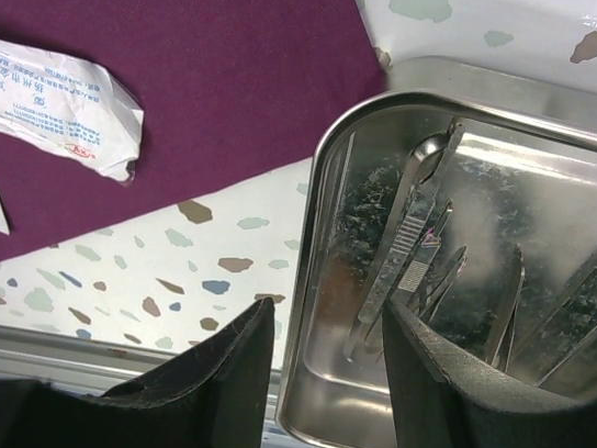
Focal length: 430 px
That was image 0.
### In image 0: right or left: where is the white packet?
left

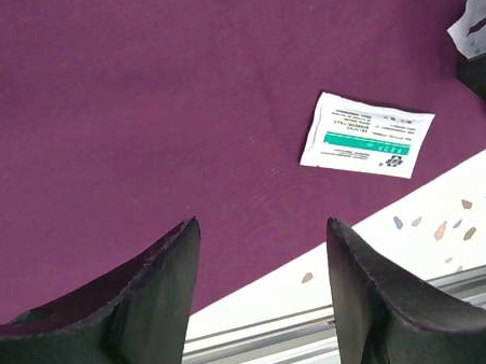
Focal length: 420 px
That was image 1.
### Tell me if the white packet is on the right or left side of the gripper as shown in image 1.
right

